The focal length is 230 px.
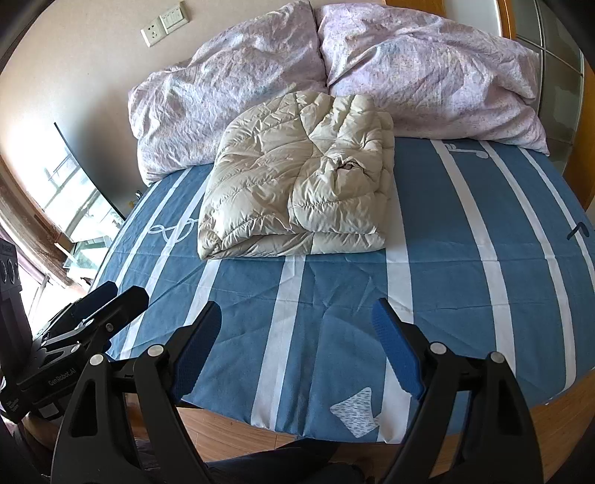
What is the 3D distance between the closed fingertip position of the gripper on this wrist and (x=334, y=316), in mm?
114

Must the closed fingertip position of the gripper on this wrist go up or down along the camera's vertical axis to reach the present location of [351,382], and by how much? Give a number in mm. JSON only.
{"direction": "down", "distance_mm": 97}

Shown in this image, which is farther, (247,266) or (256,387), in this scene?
(247,266)

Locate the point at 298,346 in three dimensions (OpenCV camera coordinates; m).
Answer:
(0.003, 0.107, 0.216)

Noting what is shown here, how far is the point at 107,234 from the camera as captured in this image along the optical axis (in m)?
0.824

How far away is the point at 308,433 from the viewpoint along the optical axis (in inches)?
6.08

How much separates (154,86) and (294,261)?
647mm

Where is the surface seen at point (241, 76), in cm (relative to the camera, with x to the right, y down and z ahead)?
(-12.4, -37.6, 41.3)

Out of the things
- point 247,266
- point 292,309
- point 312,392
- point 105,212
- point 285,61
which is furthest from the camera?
point 105,212

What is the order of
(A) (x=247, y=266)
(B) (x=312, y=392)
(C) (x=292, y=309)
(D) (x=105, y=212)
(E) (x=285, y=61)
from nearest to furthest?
(B) (x=312, y=392), (C) (x=292, y=309), (A) (x=247, y=266), (E) (x=285, y=61), (D) (x=105, y=212)

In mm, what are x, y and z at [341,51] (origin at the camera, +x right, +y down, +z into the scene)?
(94, -388, 343)

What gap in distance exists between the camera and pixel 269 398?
0.606ft

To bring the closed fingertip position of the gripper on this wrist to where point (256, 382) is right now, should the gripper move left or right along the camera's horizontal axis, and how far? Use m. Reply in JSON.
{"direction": "left", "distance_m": 0.041}

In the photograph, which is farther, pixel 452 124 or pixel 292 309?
pixel 452 124

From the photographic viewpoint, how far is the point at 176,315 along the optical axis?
0.924 feet

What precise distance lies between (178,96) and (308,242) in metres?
0.551

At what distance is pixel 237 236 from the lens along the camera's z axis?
274 millimetres

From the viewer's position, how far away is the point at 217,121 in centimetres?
49.6

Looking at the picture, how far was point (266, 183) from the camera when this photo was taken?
0.263 metres

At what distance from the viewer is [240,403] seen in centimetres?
18.5

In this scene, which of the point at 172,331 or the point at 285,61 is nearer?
the point at 172,331

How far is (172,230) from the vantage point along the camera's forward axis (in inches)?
16.30

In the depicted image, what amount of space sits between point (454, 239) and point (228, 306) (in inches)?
11.57

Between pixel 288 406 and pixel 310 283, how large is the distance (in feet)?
0.457

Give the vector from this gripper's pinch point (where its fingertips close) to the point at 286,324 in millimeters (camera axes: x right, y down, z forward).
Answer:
(-11, 54, 105)

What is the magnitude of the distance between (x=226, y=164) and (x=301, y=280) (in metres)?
0.217

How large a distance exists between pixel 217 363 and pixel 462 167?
0.478 meters
